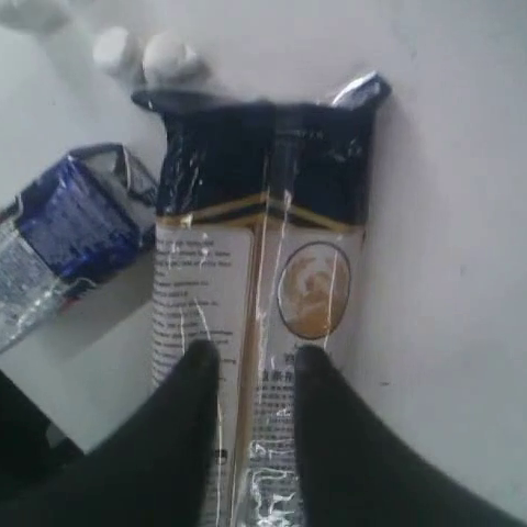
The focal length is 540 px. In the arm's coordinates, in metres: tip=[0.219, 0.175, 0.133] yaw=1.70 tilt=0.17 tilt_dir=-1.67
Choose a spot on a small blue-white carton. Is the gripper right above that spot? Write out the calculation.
Small blue-white carton: at (45, 248)
Where the gripper would land: (293, 250)
Error right in the picture: about -0.089 m
Error up in the picture: about 0.000 m
Picture right, in the arm's axes = (cos(yaw), sin(yaw)) = (cos(1.70), sin(1.70)) = (-0.129, 0.992)
Picture up, in the arm's axes = (-sin(yaw), cos(yaw)) = (-0.992, -0.129)
Move = error right * picture right + error up * picture up = -0.089 * (-0.129, 0.992) + 0.000 * (-0.992, -0.129) = (0.011, -0.088) m
Goal = tip + move = (0.219, 0.175) + (0.011, -0.088) = (0.230, 0.087) m
Length of the move = sqrt(0.011^2 + (-0.088)^2) = 0.089 m
Lined up (within 0.02 m)? 0.089 >= 0.02, so no
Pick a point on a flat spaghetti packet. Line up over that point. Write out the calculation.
Flat spaghetti packet: at (260, 265)
Where the gripper would land: (293, 250)
Error right in the picture: about -0.012 m
Error up in the picture: about -0.007 m
Picture right, in the arm's axes = (cos(yaw), sin(yaw)) = (cos(1.70), sin(1.70)) = (-0.129, 0.992)
Picture up, in the arm's axes = (-sin(yaw), cos(yaw)) = (-0.992, -0.129)
Move = error right * picture right + error up * picture up = -0.012 * (-0.129, 0.992) + (-0.007) * (-0.992, -0.129) = (0.008, -0.011) m
Goal = tip + move = (0.219, 0.175) + (0.008, -0.011) = (0.227, 0.164) m
Length of the move = sqrt(0.008^2 + (-0.011)^2) = 0.014 m
Already lined up (within 0.02 m)? 0.014 < 0.02, so yes
